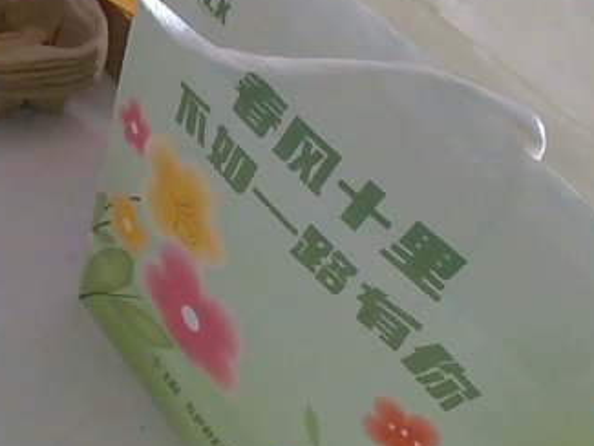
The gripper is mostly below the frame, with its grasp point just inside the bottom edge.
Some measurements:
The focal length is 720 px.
Q1. teleop check: sideways distance from claw to the bag @ [392, 331]? Use mm.
A1. 43mm to the right

Q2. Depth to the bag @ [392, 331], please. Use mm.
A2. 213mm

